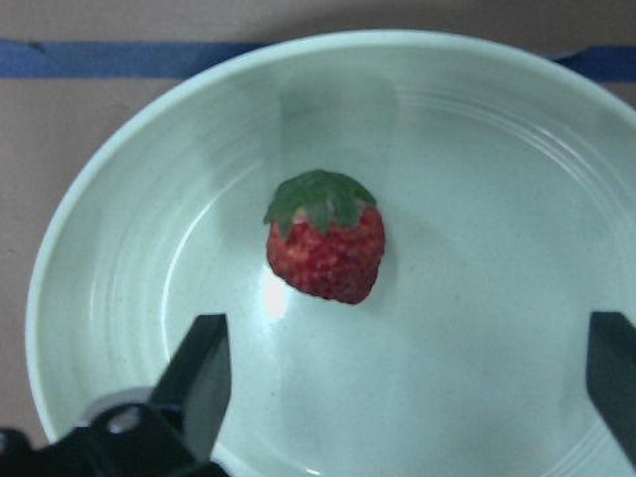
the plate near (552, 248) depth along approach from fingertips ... 0.020 m.
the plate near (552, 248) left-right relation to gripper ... Right.
